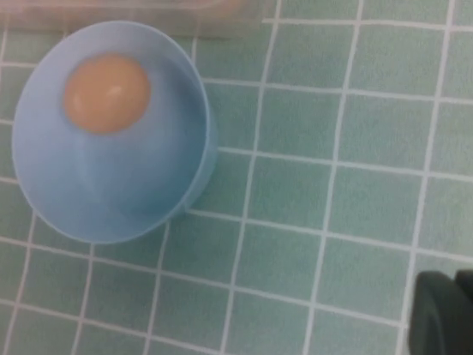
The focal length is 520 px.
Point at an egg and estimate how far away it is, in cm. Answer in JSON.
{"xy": [107, 91], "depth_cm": 29.1}
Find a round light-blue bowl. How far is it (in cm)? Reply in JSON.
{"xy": [101, 188], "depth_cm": 32.8}
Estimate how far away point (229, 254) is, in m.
0.30
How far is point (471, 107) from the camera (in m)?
0.27
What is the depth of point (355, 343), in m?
0.28
